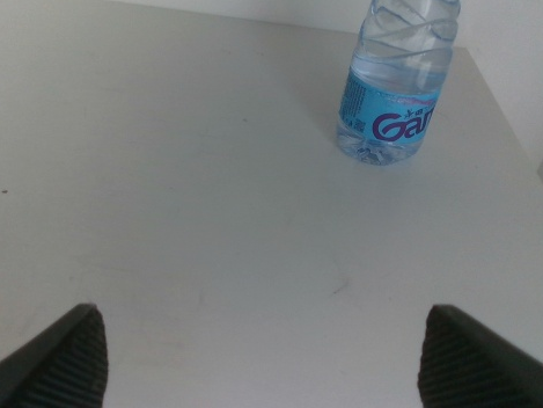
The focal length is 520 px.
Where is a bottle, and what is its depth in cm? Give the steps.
Position in the image: (403, 53)
Edges: (351, 59), (442, 85)
Span in the image = √((442 − 351)² + (85 − 59)²) = 95 px
Physical span ≈ 6.4 cm
Depth = focal length × physical span ÷ span in the image = 520 × 6.4 ÷ 95 = 35.0 cm
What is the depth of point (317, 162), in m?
0.397
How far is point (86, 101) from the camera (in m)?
0.425
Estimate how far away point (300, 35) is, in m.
0.579
